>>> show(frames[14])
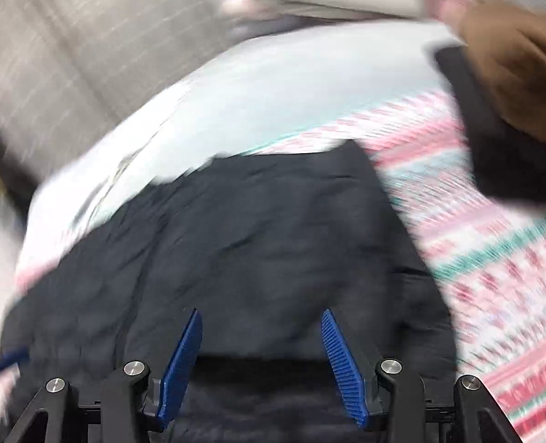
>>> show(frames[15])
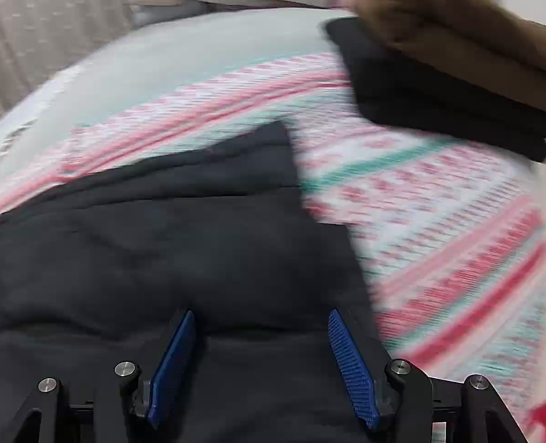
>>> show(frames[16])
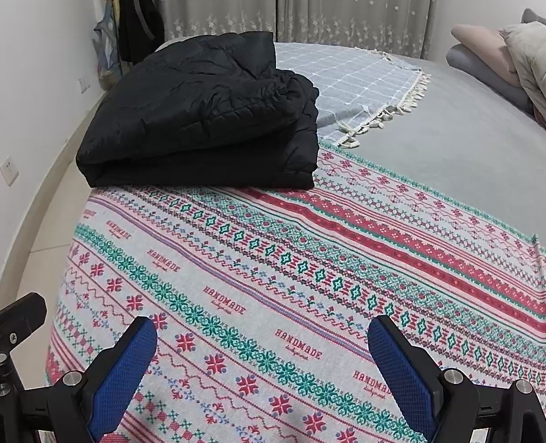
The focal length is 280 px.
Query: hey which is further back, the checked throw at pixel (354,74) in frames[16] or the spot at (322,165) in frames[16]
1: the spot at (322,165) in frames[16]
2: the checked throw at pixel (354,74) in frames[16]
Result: 2
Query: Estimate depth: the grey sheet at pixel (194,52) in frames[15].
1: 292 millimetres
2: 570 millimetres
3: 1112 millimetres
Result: 2
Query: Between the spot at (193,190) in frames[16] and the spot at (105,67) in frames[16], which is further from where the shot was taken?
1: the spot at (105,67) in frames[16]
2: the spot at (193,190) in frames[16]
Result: 1
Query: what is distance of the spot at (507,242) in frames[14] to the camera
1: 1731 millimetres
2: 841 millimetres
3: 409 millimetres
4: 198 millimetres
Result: 4
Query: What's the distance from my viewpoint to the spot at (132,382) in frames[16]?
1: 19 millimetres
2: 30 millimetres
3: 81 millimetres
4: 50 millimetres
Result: 3
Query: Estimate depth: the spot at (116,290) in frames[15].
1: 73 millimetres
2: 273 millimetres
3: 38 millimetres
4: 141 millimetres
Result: 4
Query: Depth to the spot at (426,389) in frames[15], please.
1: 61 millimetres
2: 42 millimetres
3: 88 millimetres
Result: 1
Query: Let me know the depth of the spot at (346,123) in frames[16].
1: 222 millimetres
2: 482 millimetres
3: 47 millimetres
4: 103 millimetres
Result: 2
